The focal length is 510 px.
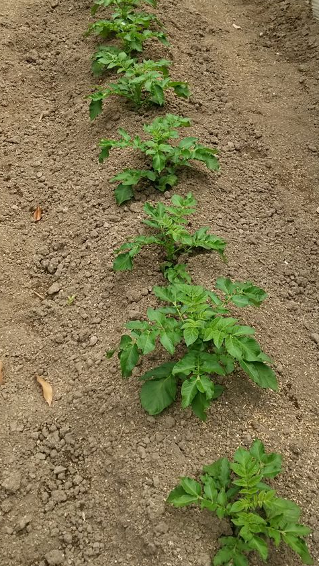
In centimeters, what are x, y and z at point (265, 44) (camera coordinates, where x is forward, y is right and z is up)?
(417, 90, 203)

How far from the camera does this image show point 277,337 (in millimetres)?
2361

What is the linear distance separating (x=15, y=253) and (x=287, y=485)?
1.91m

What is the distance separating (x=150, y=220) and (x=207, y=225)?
36 centimetres

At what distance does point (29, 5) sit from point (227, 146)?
2.78 metres

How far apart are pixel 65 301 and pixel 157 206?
2.27ft

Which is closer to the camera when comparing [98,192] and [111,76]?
[98,192]

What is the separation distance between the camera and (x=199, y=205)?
9.25 ft

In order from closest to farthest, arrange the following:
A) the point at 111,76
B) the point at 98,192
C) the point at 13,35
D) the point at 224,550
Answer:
the point at 224,550, the point at 98,192, the point at 111,76, the point at 13,35

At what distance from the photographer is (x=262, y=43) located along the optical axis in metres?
4.18

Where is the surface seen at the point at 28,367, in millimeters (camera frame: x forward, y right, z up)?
(2488, -619, -396)

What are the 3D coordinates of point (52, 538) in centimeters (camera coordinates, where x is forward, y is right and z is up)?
(193, -38, -92)

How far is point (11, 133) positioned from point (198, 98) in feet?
4.47

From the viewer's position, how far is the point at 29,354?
8.32 feet

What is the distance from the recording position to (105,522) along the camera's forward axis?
1925 millimetres

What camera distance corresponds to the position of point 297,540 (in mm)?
1671

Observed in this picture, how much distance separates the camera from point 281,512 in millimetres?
1698

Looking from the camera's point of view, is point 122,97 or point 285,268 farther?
point 122,97

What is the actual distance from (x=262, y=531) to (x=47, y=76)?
3619mm

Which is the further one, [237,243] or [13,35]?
[13,35]

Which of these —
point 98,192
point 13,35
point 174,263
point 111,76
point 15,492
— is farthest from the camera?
point 13,35

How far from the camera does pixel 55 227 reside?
3051 mm

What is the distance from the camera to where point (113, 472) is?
6.62 ft
